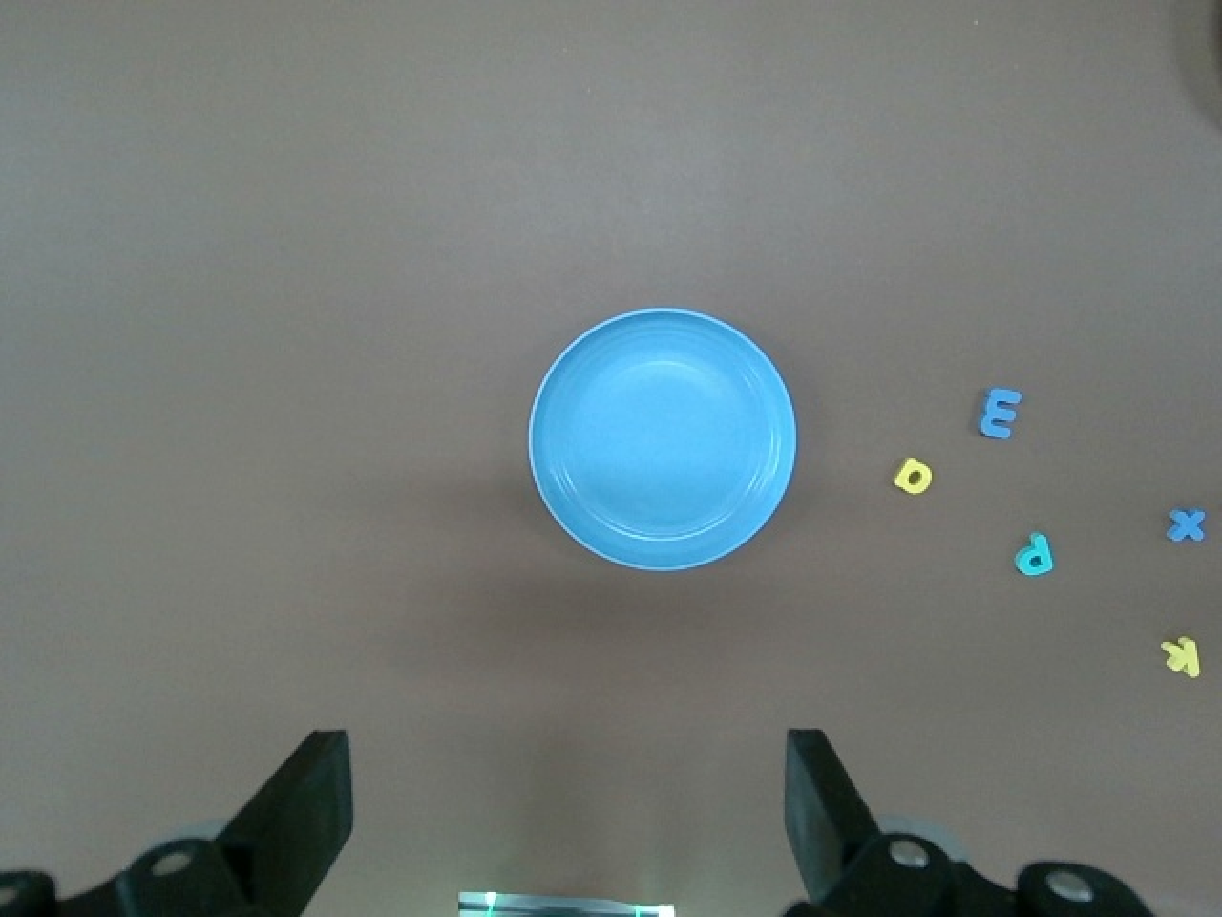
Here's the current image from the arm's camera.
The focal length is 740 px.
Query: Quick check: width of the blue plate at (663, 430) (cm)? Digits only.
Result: 20
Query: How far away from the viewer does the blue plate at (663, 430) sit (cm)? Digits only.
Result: 57
